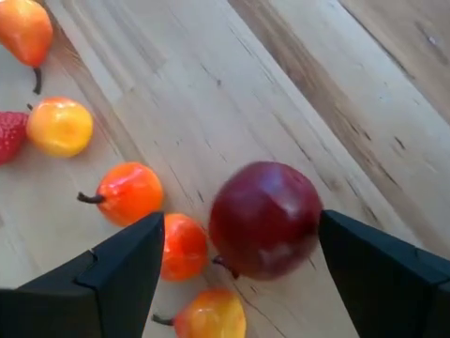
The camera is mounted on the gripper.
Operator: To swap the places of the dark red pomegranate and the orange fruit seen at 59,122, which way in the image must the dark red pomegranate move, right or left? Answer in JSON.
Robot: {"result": "left"}
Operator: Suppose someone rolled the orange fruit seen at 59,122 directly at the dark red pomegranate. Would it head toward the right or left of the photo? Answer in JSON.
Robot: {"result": "right"}
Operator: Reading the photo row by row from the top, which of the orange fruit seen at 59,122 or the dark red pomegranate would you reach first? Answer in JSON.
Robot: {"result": "the orange fruit"}
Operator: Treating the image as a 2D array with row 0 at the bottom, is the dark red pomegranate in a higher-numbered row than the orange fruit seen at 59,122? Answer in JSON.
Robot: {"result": "no"}
